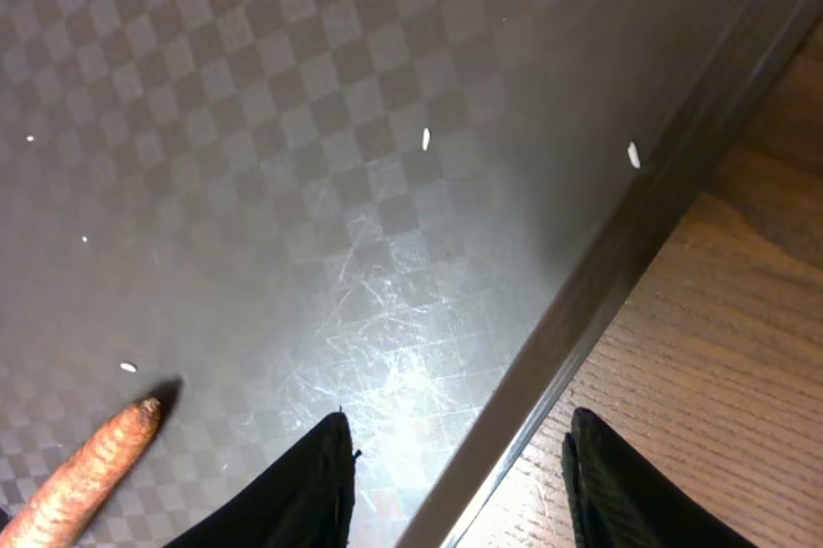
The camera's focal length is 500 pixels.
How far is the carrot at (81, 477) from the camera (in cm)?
20.8
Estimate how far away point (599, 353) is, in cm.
15.2
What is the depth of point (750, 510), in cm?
14.8
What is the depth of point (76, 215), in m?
0.20
